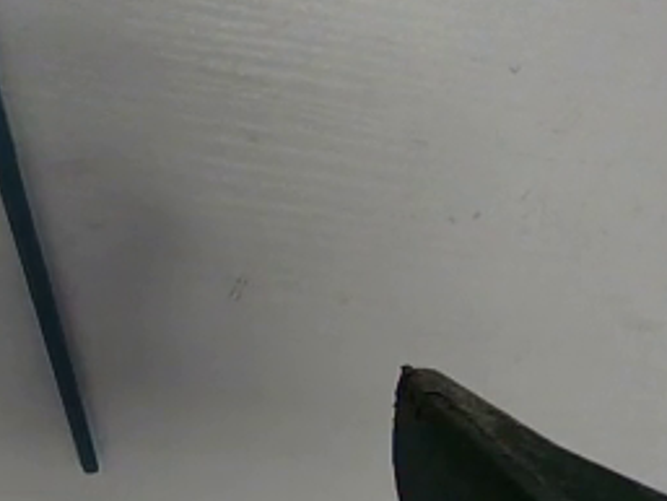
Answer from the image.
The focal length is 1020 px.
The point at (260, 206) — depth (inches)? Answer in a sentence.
The range from the camera to the point at (260, 206) is 9.1in.

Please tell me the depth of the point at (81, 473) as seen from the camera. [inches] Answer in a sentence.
Measured from the camera, the point at (81, 473) is 10.0in away.

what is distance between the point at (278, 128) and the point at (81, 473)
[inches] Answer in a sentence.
Between the point at (278, 128) and the point at (81, 473), the distance is 4.0in.

